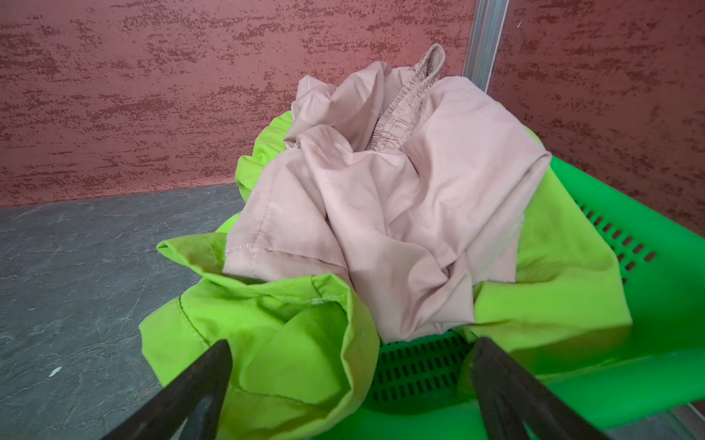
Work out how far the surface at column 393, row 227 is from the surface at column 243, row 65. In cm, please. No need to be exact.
I get 34 cm.
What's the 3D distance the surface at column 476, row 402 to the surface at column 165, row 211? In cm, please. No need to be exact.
About 44 cm apart.
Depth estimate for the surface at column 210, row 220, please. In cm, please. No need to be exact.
Depth: 36 cm.
